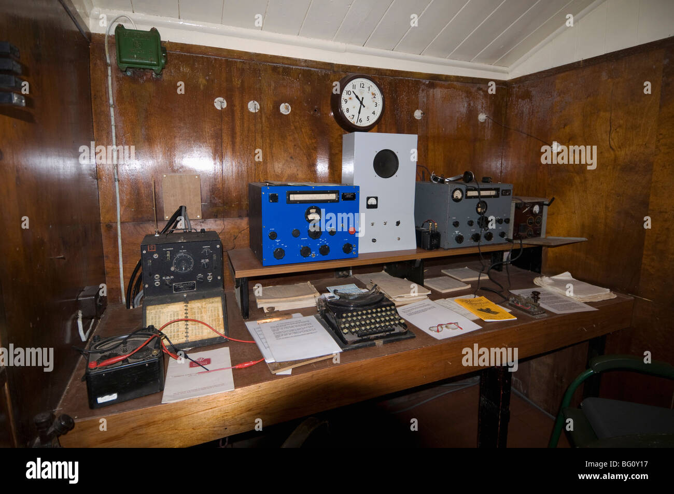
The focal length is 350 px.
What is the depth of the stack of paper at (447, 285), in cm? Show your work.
Opposite edges: (423, 282), (470, 286)
Actual size ≈ 29.0 cm
Size in the image = √((470 − 423)² + (286 − 282)²) = 47 px
Depth = focal length × actual size / size in the image = 350 × 29.0 / 47 = 216.0 cm
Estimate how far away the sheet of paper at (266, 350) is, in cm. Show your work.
Opposite edges: (274, 317), (275, 374)
Actual size ≈ 23.8 cm
Size in the image = √((275 − 274)² + (374 − 317)²) = 57 px
Depth = focal length × actual size / size in the image = 350 × 23.8 / 57 = 146.1 cm
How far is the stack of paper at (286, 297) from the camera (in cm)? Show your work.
Opposite edges: (255, 297), (320, 294)
Actual size ≈ 34.1 cm
Size in the image = √((320 − 255)² + (297 − 294)²) = 65 px
Depth = focal length × actual size / size in the image = 350 × 34.1 / 65 = 183.6 cm
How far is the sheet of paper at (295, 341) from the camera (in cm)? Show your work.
Opposite edges: (259, 325), (341, 350)
Actual size ≈ 35.8 cm
Size in the image = √((341 − 259)² + (350 − 325)²) = 86 px
Depth = focal length × actual size / size in the image = 350 × 35.8 / 86 = 145.7 cm
